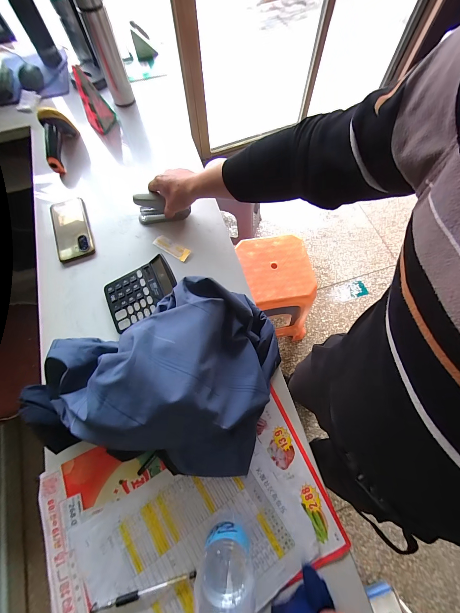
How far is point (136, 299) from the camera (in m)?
0.487
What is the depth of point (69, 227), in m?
0.576
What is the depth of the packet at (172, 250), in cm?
56.3
